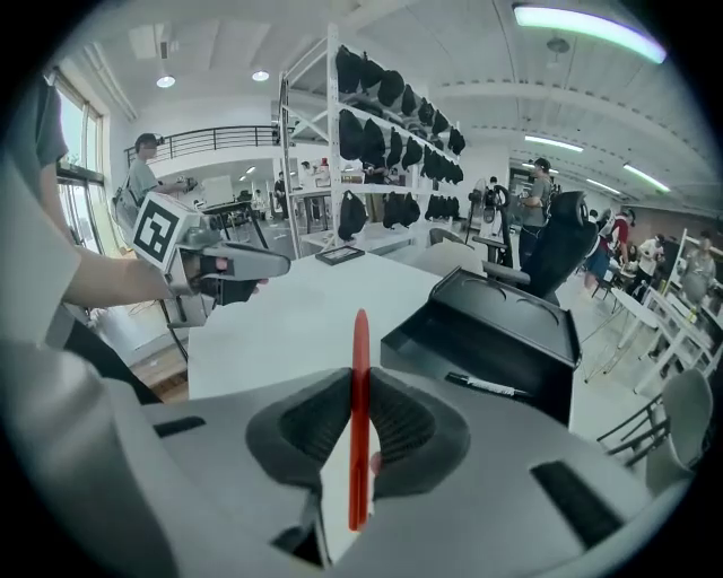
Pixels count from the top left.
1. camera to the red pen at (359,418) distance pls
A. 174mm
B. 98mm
B. 98mm
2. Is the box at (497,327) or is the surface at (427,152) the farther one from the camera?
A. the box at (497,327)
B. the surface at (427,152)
B. the surface at (427,152)
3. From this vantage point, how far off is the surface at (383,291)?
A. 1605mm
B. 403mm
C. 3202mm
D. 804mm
B. 403mm
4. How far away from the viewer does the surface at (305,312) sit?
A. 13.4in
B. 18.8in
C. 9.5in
A. 13.4in
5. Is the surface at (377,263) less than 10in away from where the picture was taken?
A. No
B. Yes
A. No
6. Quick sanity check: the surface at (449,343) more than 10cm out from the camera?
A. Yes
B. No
A. Yes
